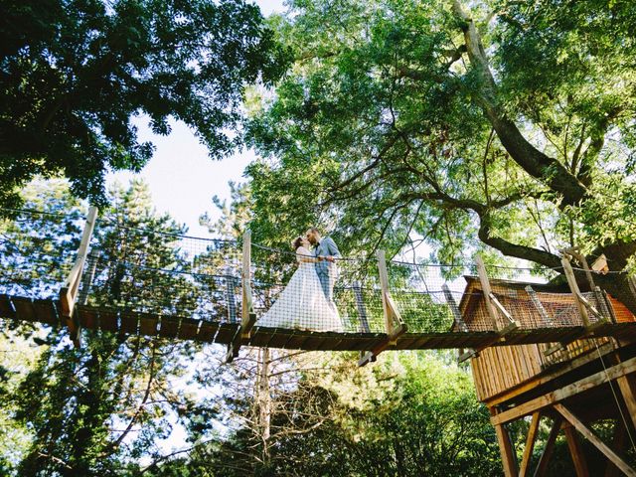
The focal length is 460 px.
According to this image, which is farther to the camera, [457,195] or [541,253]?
[457,195]

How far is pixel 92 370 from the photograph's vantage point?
11.2m

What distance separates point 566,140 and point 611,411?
225 inches

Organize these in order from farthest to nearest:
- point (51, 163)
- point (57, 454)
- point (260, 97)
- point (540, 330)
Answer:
point (260, 97)
point (57, 454)
point (51, 163)
point (540, 330)

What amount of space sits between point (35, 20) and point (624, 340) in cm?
901

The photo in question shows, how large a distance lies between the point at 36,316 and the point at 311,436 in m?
9.00

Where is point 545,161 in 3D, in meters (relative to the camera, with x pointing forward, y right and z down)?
(7.60, 3.75, -1.27)

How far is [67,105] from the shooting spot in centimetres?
680

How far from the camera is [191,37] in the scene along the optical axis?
7.25 metres

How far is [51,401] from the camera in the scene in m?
10.9

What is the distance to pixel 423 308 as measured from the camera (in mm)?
7359

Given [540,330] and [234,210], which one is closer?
[540,330]

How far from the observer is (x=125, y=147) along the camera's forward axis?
793cm

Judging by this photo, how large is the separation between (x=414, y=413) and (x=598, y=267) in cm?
621

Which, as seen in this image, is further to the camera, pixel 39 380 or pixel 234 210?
pixel 234 210

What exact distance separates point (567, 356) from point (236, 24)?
796cm

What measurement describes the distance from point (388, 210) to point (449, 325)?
302cm

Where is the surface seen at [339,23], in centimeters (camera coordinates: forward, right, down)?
(1016, 47, -475)

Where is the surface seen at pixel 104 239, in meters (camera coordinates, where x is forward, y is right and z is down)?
(7.85, -3.64, 0.03)

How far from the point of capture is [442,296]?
6.87 meters

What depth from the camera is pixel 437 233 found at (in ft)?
36.4

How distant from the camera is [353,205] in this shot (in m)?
9.44

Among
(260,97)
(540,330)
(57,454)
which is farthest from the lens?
(260,97)
